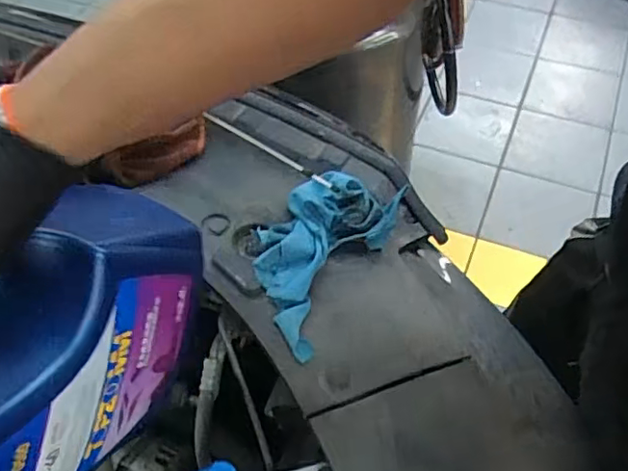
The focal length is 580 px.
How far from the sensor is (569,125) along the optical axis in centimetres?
215.5

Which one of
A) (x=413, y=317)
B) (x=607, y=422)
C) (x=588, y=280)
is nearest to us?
(x=607, y=422)

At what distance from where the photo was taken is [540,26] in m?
2.359

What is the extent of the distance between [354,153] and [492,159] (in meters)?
1.581

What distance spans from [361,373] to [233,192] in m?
0.248

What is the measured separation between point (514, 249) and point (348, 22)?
1.611 m

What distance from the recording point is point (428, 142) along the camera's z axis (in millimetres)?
2062

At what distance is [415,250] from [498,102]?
6.053 ft

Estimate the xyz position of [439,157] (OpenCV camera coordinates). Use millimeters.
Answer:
(440, -272, 2028)

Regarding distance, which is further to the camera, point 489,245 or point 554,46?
point 554,46

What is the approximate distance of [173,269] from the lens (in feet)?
1.315

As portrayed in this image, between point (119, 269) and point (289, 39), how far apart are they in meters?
0.167

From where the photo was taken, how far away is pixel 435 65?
4.497 feet

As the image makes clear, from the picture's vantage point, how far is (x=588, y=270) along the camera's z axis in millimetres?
578

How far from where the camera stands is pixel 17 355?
0.312 m

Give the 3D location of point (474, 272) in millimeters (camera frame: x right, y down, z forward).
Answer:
(492, 113, 1765)

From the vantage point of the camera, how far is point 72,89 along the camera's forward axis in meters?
0.259

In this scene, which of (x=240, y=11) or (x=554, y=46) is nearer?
(x=240, y=11)

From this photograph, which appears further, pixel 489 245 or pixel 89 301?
pixel 489 245

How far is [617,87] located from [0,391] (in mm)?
2512

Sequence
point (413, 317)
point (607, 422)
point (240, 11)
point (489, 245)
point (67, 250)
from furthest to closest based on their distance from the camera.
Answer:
point (489, 245) > point (413, 317) > point (607, 422) > point (67, 250) > point (240, 11)

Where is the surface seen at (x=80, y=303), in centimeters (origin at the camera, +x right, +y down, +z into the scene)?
(-13.5, 4.0, 33.4)

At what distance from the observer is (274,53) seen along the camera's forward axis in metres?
0.309
